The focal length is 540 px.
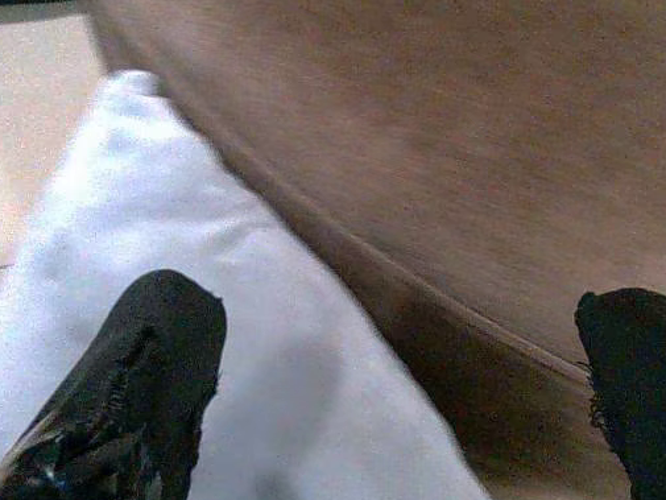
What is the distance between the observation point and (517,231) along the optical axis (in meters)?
0.173

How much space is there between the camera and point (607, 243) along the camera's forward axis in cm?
17.0

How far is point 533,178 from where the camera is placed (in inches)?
6.90

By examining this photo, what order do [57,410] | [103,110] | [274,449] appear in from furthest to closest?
[103,110]
[274,449]
[57,410]

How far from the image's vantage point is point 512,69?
187 millimetres

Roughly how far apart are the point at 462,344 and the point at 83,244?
0.458ft

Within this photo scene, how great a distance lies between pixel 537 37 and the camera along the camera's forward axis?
0.631ft

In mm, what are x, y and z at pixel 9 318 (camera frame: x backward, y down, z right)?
(-206, 26, -121)

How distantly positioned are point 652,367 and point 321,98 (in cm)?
14.3

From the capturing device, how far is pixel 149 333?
74mm

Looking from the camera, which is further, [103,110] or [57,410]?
[103,110]

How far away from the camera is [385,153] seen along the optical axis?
183mm

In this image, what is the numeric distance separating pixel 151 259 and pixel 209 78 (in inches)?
2.82

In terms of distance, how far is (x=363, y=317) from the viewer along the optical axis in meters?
0.203

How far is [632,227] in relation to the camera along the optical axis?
171 mm

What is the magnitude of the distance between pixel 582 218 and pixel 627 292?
0.090 metres

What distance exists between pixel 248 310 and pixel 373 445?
0.202 ft

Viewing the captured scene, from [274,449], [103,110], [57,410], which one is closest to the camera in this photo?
[57,410]

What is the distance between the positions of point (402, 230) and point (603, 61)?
0.321ft

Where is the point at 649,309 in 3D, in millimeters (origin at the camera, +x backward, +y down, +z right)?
(-81, 9, 50)

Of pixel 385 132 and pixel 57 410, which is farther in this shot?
pixel 385 132

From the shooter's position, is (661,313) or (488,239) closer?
(661,313)

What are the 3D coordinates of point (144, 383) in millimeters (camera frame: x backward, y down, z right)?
(-68, 17, -24)
